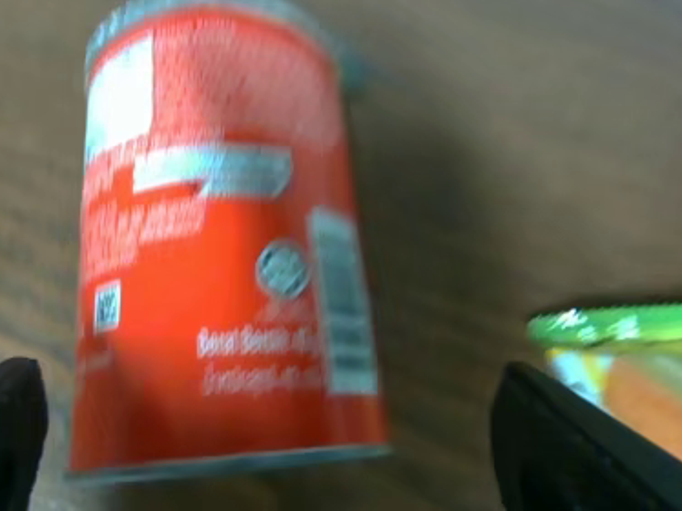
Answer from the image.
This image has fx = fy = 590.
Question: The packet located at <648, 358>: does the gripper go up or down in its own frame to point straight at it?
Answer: Down.

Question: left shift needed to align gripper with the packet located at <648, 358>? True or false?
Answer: False.

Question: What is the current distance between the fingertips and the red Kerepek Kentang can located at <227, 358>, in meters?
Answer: Approx. 0.010 m.

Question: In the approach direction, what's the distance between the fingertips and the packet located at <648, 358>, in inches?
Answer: Approx. 2.3 in.

